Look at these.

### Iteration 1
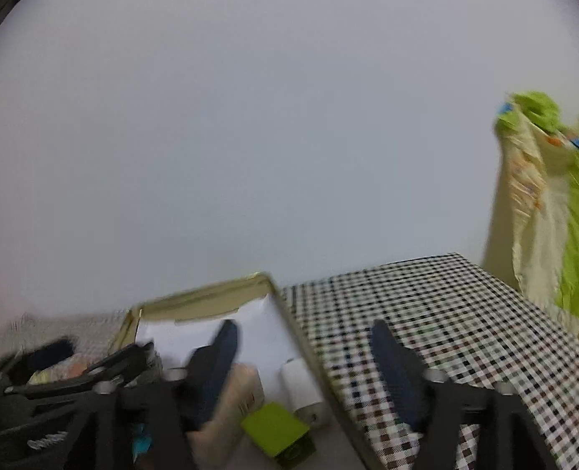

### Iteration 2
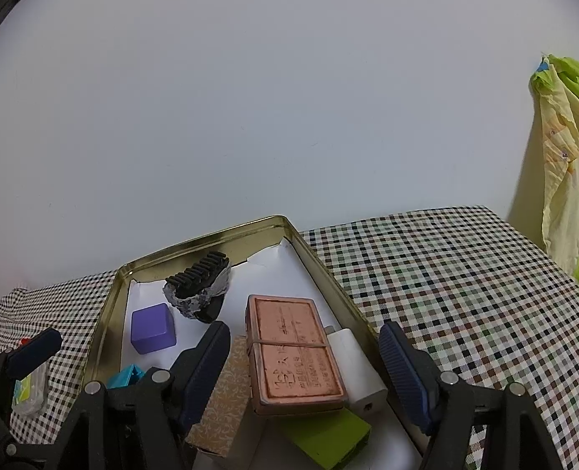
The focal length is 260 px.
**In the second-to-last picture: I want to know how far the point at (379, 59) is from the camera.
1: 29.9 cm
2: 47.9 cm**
1

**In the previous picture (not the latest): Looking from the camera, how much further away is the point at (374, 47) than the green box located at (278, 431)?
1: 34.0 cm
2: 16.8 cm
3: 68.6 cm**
2

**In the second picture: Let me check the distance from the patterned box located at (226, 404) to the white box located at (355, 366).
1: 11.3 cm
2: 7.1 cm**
2

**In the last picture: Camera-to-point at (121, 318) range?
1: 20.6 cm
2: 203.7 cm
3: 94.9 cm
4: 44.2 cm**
1

